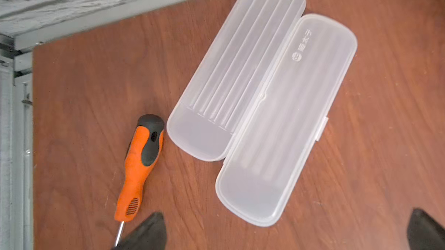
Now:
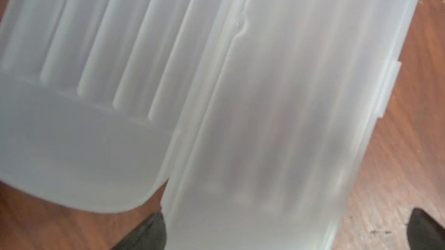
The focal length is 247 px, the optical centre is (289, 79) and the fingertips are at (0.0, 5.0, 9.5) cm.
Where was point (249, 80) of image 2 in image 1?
[265, 118]
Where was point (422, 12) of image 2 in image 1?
[347, 98]
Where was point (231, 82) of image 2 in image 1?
[258, 118]
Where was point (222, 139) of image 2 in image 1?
[250, 141]
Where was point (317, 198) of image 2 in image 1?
[288, 176]
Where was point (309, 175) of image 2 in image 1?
[285, 164]
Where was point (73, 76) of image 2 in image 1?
[202, 108]
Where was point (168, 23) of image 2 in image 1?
[238, 93]
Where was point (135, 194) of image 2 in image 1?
[214, 157]
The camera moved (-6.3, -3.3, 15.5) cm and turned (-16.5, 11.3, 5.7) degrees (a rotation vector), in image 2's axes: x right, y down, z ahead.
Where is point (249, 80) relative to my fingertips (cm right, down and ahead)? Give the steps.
Same point in image 1: (265, 118)
Lens distortion: small
With the camera's turn undone = (265, 118) rotated by (16.5, -11.3, -5.7) degrees = (215, 51)
Disparity in x = 215 - 249 = -34 px
Pixels from centre = 215 - 289 = -74 px
Depth = (focal length × move right - pixels from centre × move ahead) / disparity = (247 × (-6.3) - (-74) × 15.5) / (-34) = (-1556.1 - (-1147)) / (-34) = -409.1 / (-34) = 12.0 cm
Right of the camera = (x - centre x) × depth / focal length = (249 - 289) × 12.0 / 247 = -1.9 cm
Down from the camera = (y - centre y) × depth / focal length = (80 - 79) × 12.0 / 247 = 0.0 cm
From the fingertips = (right, down, depth) - fingertips = (-1.9, 0.0, 12.0) - (0.0, 5.0, 9.5) = (-1.9, -5.0, 2.5) cm
Would the fingertips close on that exact spot? no
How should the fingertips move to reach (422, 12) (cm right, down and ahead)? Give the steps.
Same point in image 1: (347, 98)
Lens distortion: small
With the camera's turn undone = (347, 98) rotated by (16.5, -11.3, -5.7) degrees = (296, 23)
Disparity in x = 296 - 422 = -126 px
Pixels from centre = 296 - 289 = 7 px
Depth = (focal length × move right - pixels from centre × move ahead) / disparity = (247 × (-6.3) - 7 × 15.5) / (-126) = (-1556.1 - 108.5) / (-126) = -1664.6 / (-126) = 13.2 cm
Right of the camera ≈ 7.1 cm
Down from the camera ≈ -3.4 cm
From the fingertips = (right, down, depth) - fingertips = (7.1, -3.4, 13.2) - (0.0, 5.0, 9.5) = (7.1, -8.4, 3.7) cm
Would the fingertips close on that exact spot? no
